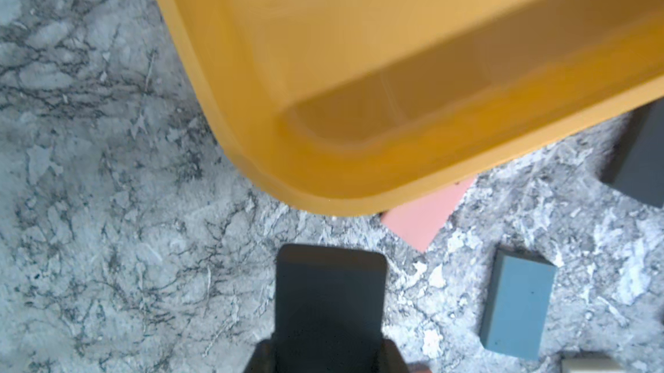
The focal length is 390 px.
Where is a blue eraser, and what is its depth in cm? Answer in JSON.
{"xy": [520, 288], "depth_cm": 17.9}
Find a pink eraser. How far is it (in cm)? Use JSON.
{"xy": [416, 219], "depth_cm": 18.1}
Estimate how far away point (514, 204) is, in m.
0.186
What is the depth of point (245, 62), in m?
0.182
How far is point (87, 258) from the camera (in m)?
0.208
